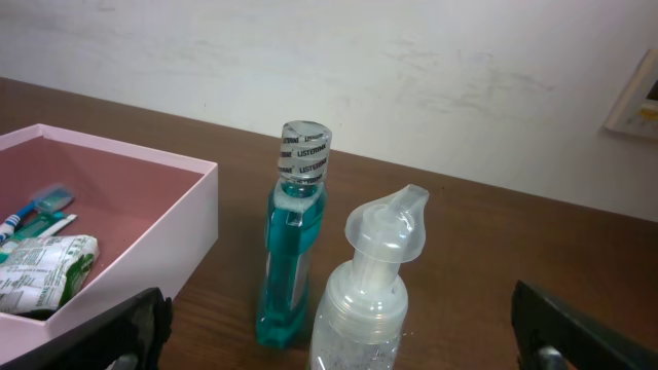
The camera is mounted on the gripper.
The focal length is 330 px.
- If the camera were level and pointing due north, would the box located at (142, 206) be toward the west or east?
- West.
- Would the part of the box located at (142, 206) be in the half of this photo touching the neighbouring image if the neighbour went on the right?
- No.
